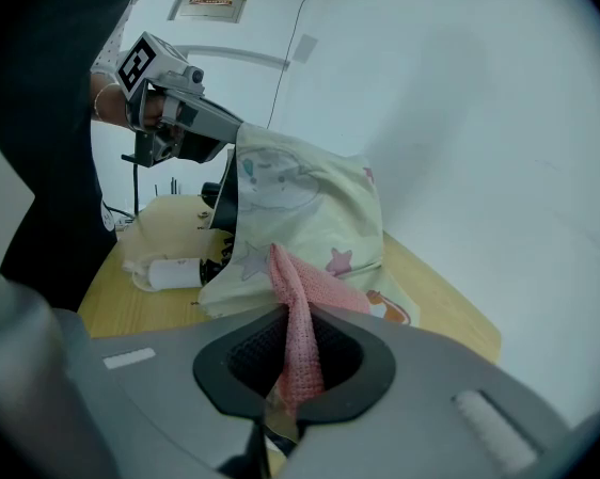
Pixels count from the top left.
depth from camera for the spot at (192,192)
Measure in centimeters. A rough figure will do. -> 100 centimeters
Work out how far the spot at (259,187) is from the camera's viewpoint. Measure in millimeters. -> 151 millimeters
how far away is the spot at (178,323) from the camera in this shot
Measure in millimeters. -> 123 millimeters
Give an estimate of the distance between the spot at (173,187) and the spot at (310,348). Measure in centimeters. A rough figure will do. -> 128 centimeters
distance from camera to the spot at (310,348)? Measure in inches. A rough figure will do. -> 3 inches
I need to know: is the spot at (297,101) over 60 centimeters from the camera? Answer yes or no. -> yes
